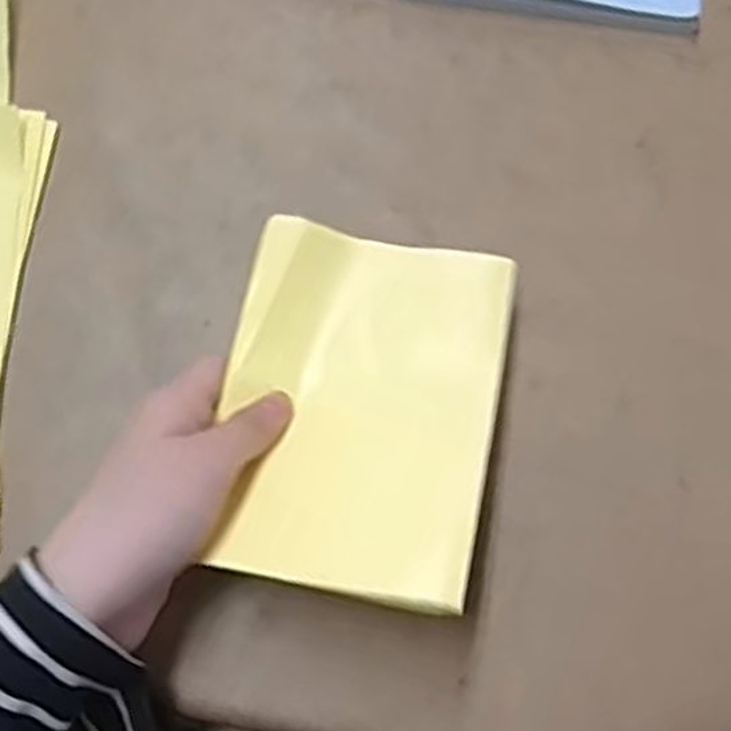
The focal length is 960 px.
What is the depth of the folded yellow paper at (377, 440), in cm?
38.6
